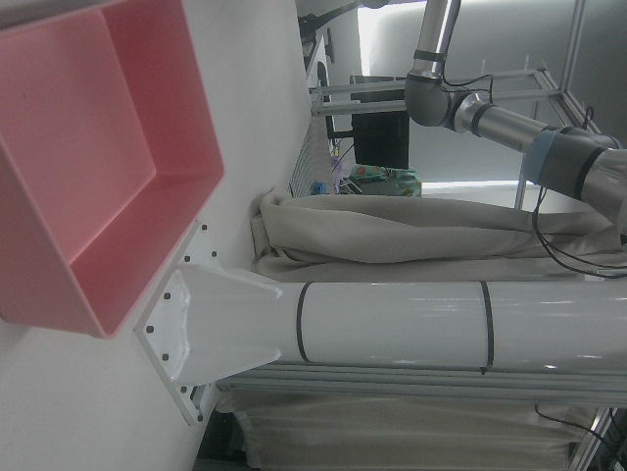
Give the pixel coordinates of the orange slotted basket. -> not in view
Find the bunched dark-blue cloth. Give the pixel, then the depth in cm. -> can't see any bunched dark-blue cloth
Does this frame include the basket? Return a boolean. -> true
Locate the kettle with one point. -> not visible
